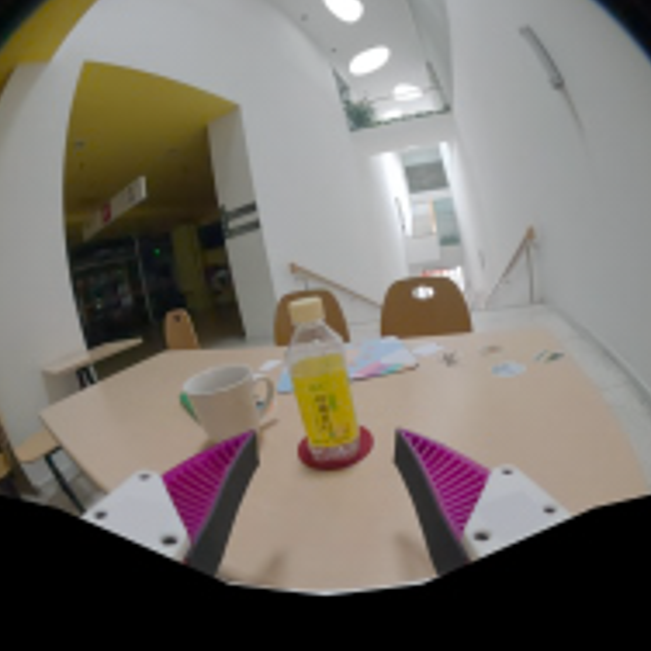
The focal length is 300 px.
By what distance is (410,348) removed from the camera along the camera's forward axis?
0.709 metres

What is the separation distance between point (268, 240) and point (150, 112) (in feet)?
8.013

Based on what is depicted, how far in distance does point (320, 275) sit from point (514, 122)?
12.125 ft

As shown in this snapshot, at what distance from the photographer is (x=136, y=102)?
2.131 m

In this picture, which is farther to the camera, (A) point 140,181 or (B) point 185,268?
(B) point 185,268

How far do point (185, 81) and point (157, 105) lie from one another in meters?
0.467

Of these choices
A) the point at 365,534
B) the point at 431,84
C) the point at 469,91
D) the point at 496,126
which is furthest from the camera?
the point at 431,84

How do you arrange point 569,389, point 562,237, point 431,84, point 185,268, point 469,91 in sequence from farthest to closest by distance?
point 185,268 > point 431,84 > point 469,91 > point 562,237 > point 569,389

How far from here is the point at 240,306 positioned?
14.406 feet

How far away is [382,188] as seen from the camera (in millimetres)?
6686

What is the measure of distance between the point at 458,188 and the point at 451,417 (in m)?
7.099

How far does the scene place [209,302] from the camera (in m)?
7.761

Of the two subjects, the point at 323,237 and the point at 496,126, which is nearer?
the point at 496,126

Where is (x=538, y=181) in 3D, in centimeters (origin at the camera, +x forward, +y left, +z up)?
(227.8, -221.7, 148.4)

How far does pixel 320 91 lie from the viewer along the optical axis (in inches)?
198.58

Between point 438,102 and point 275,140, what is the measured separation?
460.3cm

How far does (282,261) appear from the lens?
4.110 meters

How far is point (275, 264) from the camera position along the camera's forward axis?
13.044 feet

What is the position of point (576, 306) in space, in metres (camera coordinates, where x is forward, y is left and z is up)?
(2.031, -2.289, 0.163)

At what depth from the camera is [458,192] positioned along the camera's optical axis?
236.86 inches

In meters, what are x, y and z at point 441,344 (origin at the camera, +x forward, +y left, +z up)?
(0.684, -0.275, -0.046)

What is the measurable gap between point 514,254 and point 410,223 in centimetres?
357.6

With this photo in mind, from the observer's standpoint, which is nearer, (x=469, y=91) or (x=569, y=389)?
(x=569, y=389)
